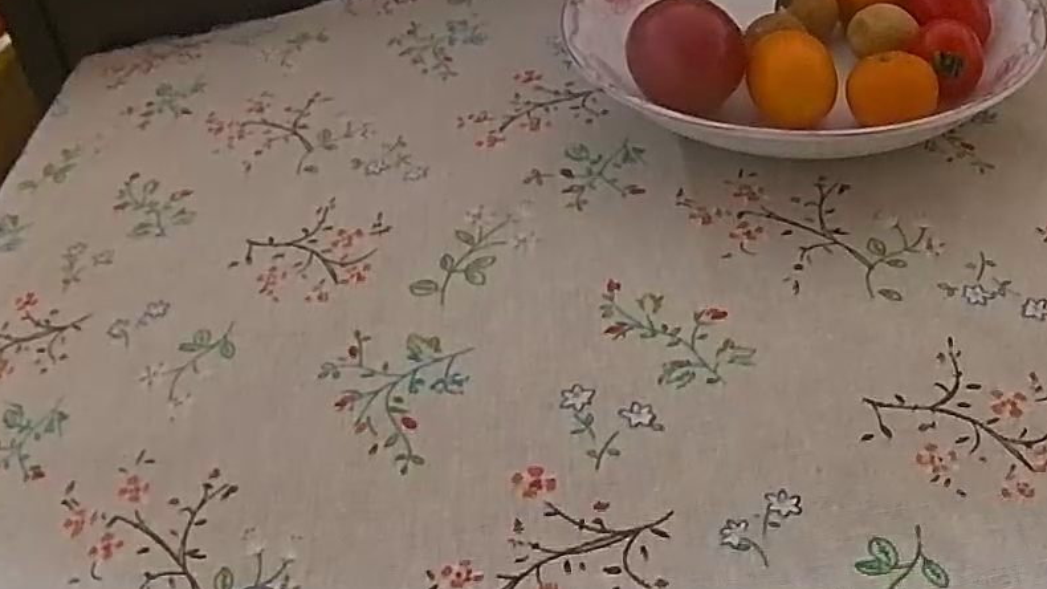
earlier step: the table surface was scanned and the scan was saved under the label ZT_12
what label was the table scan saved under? ZT_12
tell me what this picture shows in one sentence a table covered with a pale printed cloth, with a white bowl of red, orange and brownish round produce near the top right.
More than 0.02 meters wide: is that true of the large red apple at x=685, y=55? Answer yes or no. Yes
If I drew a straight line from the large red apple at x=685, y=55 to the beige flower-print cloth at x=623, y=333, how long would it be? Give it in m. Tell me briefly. 0.103 meters or so.
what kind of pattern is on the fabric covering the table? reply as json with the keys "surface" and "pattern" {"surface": "tablecloth", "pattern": "floral sprigs with branches and leaves"}
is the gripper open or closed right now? can't tell, no gripper in view
